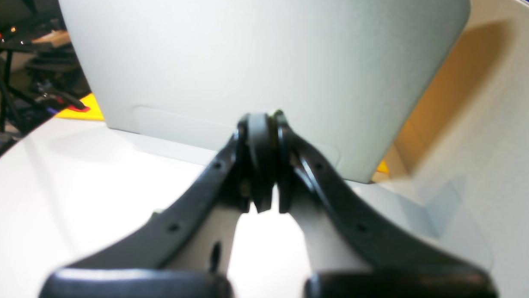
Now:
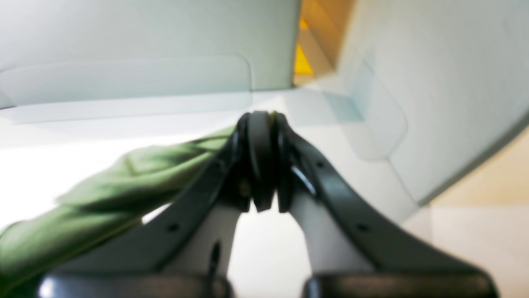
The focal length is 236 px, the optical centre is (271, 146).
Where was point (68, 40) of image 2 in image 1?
[213, 105]
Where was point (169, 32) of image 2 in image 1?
[290, 119]
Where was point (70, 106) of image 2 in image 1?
[182, 146]
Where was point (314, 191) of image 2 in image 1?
on the gripper
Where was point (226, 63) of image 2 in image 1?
[322, 150]
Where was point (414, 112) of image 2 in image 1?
[505, 255]
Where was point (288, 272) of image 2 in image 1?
out of view
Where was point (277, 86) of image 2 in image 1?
[357, 179]
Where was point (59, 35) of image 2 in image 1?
[209, 101]
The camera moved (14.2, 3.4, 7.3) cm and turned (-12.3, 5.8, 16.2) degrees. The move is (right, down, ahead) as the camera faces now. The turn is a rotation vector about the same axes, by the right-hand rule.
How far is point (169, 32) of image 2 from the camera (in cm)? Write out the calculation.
Match in image 1: (290, 119)
Lens distortion: small
Without the rotation = (290, 119) rotated by (12.3, -5.8, -16.2) degrees = (251, 65)
Disparity in x = 251 - 169 = 82 px
Pixels from centre = 251 - 271 = -20 px
Depth = (focal length × move right - pixels from centre × move ahead) / disparity = (236 × 14.2 - (-20) × 7.3) / 82 = (3351.2 - (-146)) / 82 = 3497.2 / 82 = 42.6 cm
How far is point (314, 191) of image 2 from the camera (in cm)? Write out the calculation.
Match in image 1: it moves with the camera, so can't triangulate
Depth ≈ 7.4 cm
